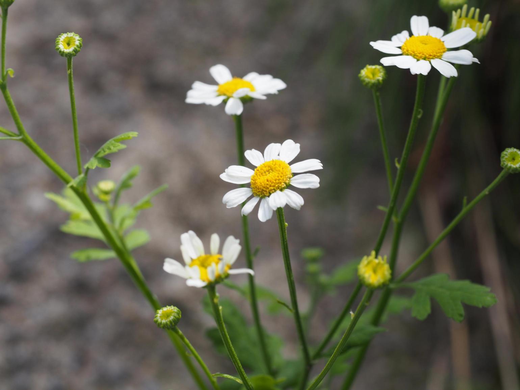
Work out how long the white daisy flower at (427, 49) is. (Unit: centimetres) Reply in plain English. It measures roughly 2.0 cm.
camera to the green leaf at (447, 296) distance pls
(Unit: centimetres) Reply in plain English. It's about 14.9 cm away.
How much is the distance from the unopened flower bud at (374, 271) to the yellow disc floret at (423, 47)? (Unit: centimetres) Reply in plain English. About 4.7 cm.
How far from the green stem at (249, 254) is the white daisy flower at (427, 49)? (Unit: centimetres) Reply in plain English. Around 5.7 cm.
